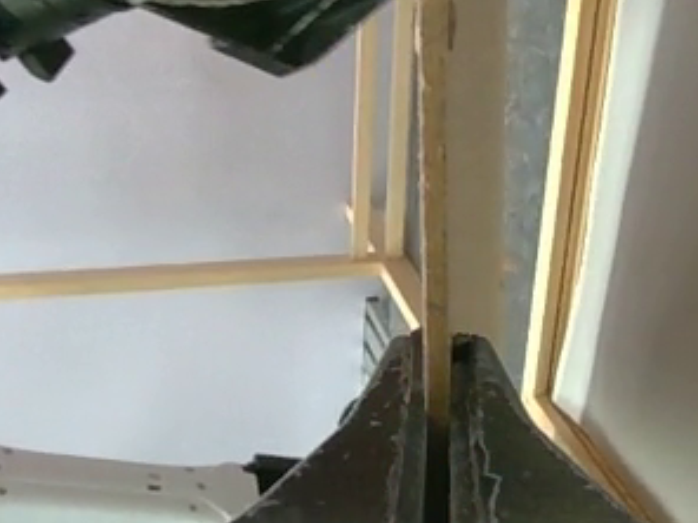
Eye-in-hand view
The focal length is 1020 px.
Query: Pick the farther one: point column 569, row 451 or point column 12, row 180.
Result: point column 12, row 180
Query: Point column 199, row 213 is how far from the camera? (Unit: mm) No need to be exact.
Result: about 924 mm
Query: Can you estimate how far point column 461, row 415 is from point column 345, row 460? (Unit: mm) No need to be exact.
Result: about 17 mm
